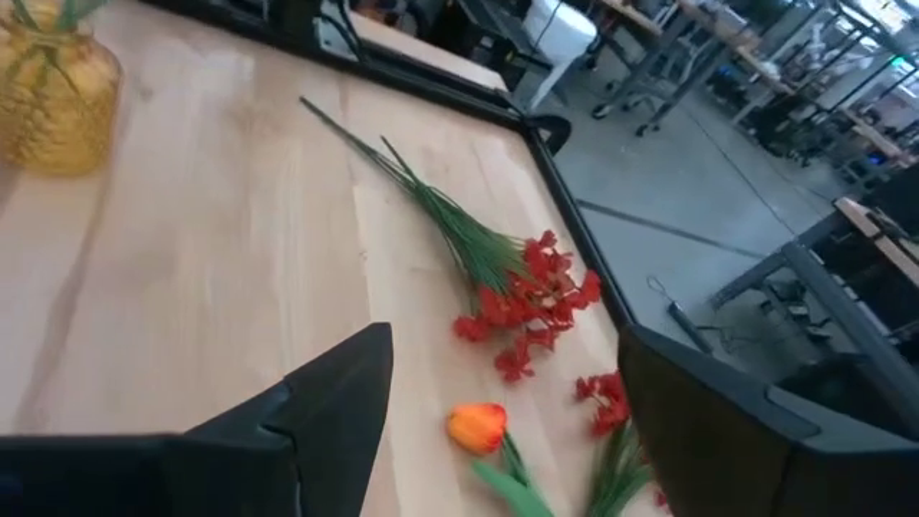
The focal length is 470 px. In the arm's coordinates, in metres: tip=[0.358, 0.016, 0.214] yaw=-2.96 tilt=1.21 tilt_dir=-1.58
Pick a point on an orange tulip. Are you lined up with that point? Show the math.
Orange tulip: pixel (477, 421)
Going straight down, the gripper lands: below the image
Error right in the image ≈ 0.099 m
Error up in the image ≈ 0.094 m
Image right, in the arm's axes = (cos(yaw), sin(yaw)) = (cos(-2.96), sin(-2.96)) = (-0.984, -0.181)
Image up, in the arm's axes = (-sin(yaw), cos(yaw)) = (0.181, -0.984)
Move = error right × image right + error up × image up = 0.099 × (-0.984, -0.181) + 0.094 × (0.181, -0.984) = (-0.080, -0.110) m
New position = tip + move = (0.358, 0.016) + (-0.080, -0.110) = (0.278, -0.094) m
Length of the move = √((-0.080)² + (-0.110)²) = 0.136 m
Lined up (within 0.02 m)? 0.136 ≥ 0.02, so no
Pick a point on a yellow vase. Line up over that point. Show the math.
Yellow vase: pixel (59, 69)
Going straight down, the gripper lands: below the image
Error right in the image ≈ -0.217 m
Error up in the image ≈ 0.209 m
Image right, in the arm's axes = (cos(yaw), sin(yaw)) = (cos(-2.96), sin(-2.96)) = (-0.984, -0.181)
Image up, in the arm's axes = (-sin(yaw), cos(yaw)) = (0.181, -0.984)
Move = error right × image right + error up × image up = -0.217 × (-0.984, -0.181) + 0.209 × (0.181, -0.984) = (0.251, -0.166) m
New position = tip + move = (0.358, 0.016) + (0.251, -0.166) = (0.609, -0.150) m
Length of the move = √(0.251² + (-0.166)²) = 0.301 m
Lined up before the move (within 0.02 m)? 0.301 ≥ 0.02, so no
